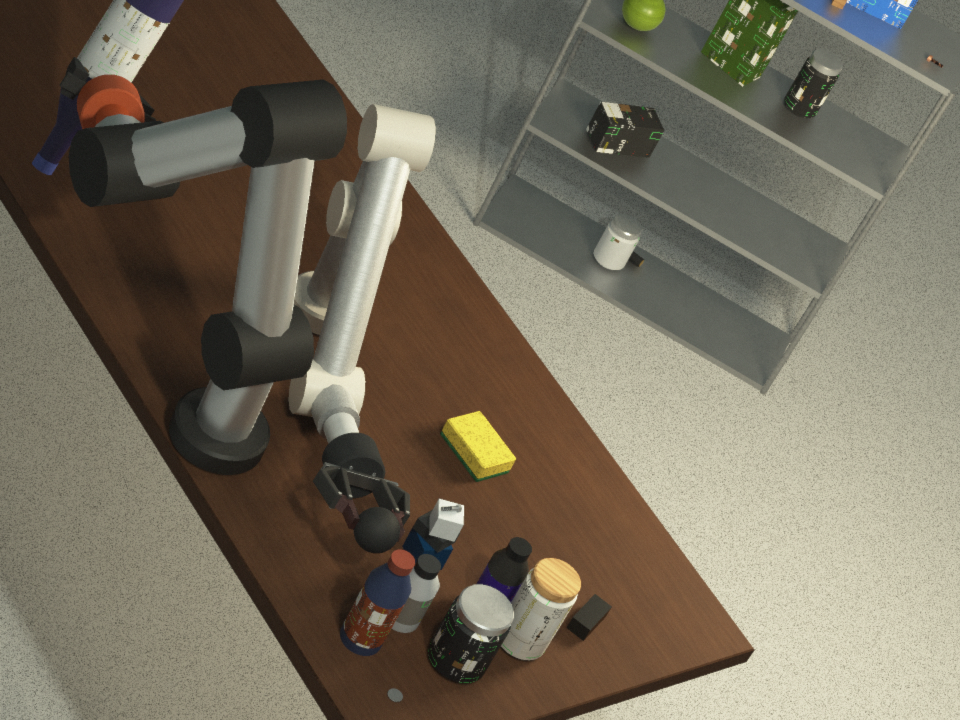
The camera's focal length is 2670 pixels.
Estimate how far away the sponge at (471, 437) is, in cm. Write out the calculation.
Actual size ≈ 9.6 cm
Edge pixels: (456, 417), (499, 475)
Size in the image = sqrt((499 - 456)^2 + (475 - 417)^2) = 72 px
Distance from the camera = focal length * actual size / size in the image = 2670 * 9.6 / 72 = 356.0 cm
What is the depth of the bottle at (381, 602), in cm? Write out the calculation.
Actual size ≈ 5.2 cm
Edge pixels: (360, 591), (399, 612)
Size in the image = sqrt((399 - 360)^2 + (612 - 591)^2) = 44 px
Distance from the camera = focal length * actual size / size in the image = 2670 * 5.2 / 44 = 315.5 cm
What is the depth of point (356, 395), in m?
3.445
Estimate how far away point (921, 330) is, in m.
5.285
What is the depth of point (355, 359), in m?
3.454
